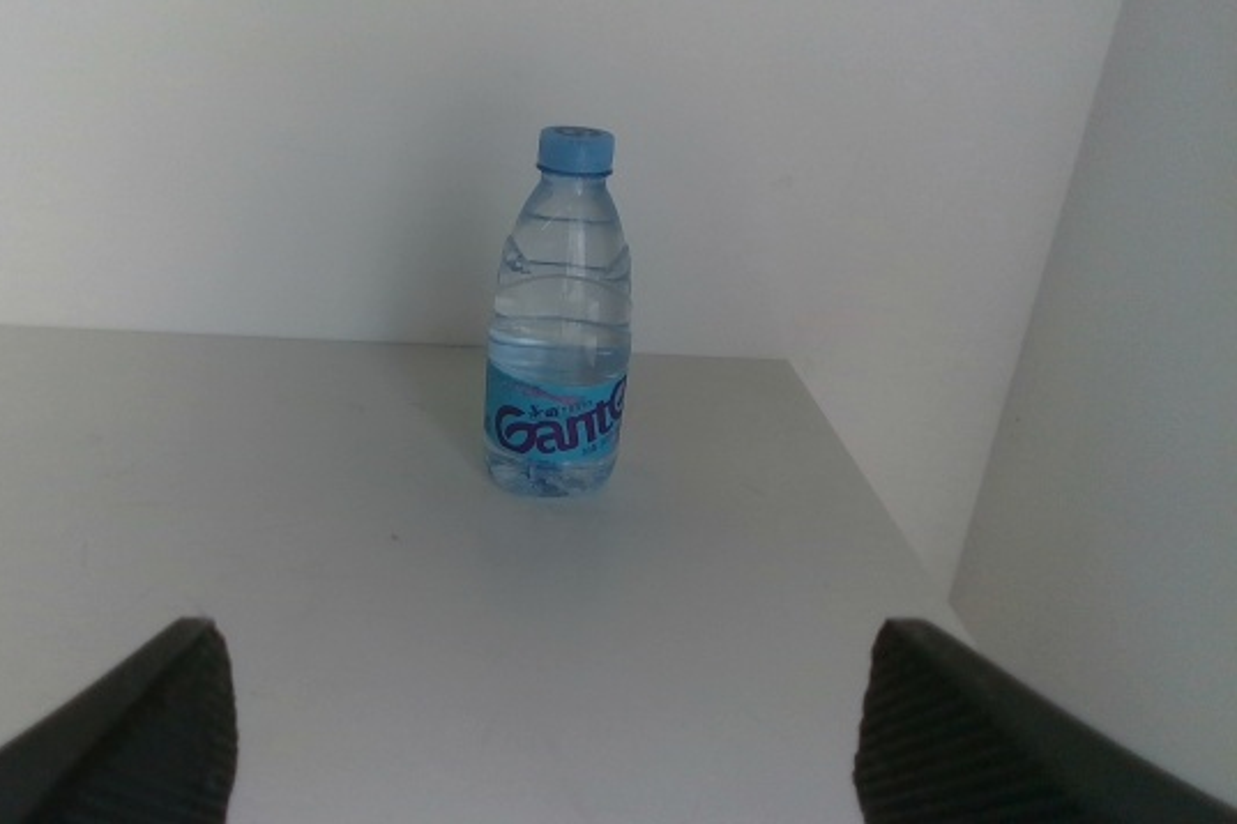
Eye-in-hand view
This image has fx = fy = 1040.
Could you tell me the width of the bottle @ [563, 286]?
63 millimetres
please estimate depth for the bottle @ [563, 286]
469 millimetres
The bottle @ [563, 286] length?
170 millimetres
